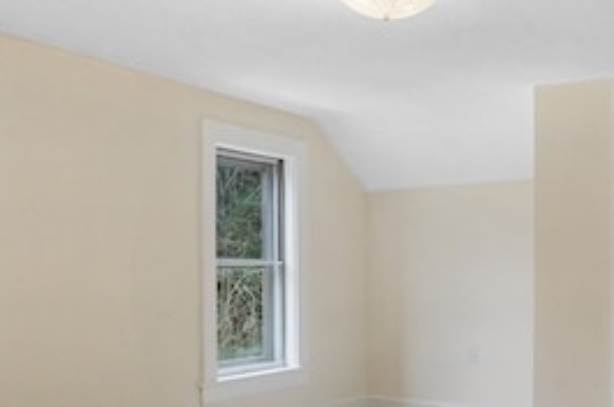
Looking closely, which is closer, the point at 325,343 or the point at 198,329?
the point at 198,329

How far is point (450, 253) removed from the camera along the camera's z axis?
5.70 m

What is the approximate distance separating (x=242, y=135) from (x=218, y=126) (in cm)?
21

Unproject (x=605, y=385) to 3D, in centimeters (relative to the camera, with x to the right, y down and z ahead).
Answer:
(162, 98, 417)

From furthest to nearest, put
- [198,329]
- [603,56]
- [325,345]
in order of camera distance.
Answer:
1. [325,345]
2. [198,329]
3. [603,56]

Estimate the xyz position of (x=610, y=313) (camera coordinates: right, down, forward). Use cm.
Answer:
(164, 59, 417)

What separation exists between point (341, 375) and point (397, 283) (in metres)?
0.80

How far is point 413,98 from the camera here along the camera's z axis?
15.9 ft

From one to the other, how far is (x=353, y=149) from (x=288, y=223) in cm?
77

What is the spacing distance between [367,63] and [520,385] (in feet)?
8.30

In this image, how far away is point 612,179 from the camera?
4.22 m

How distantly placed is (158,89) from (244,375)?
181cm

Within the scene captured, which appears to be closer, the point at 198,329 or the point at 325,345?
the point at 198,329

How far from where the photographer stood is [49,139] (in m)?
3.94

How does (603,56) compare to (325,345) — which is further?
(325,345)

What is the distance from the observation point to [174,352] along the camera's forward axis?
14.7 ft

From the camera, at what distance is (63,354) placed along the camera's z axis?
393 cm

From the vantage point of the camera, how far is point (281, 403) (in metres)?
5.19

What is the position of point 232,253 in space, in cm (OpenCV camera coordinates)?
(-47, 33, 515)

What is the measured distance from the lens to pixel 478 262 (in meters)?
5.57

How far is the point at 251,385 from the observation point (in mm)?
4941

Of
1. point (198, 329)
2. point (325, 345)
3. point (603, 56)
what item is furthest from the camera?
point (325, 345)

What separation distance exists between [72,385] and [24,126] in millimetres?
1272
